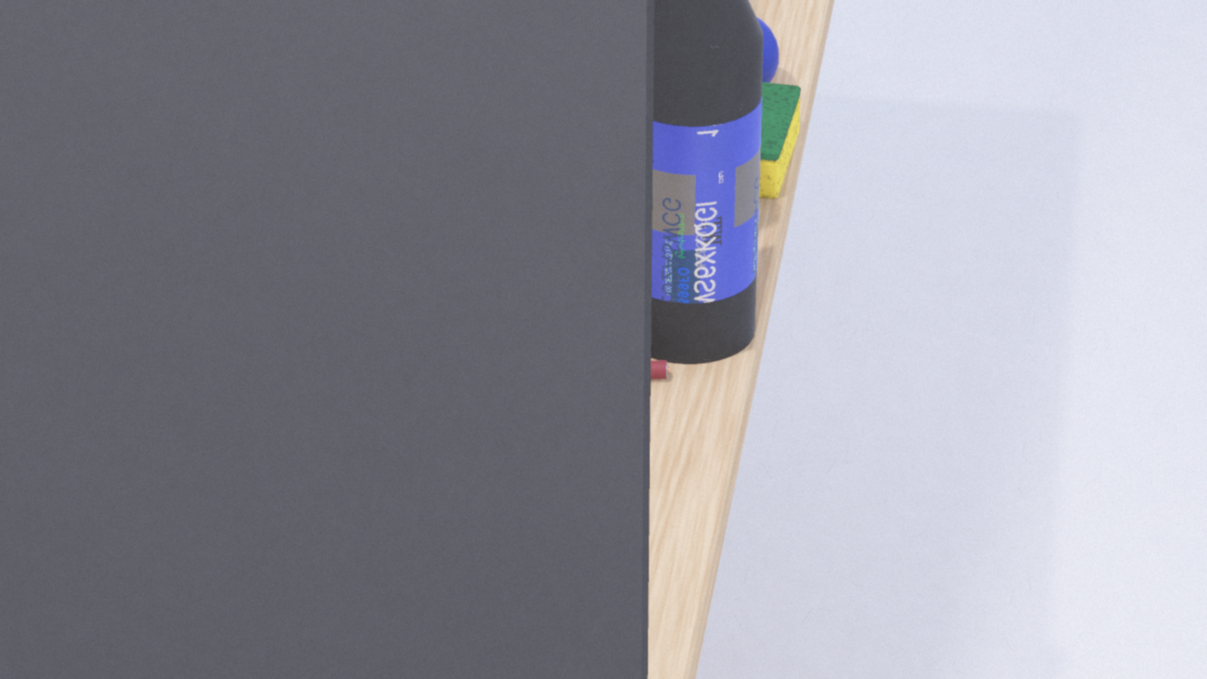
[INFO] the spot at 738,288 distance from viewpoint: 1.9m
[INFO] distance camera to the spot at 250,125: 1.2m
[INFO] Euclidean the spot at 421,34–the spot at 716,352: 0.7m
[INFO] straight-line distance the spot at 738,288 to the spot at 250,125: 0.7m
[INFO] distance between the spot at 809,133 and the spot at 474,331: 2.1m
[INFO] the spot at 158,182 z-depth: 1.2m
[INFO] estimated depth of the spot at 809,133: 3.4m
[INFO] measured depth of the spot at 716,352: 1.9m
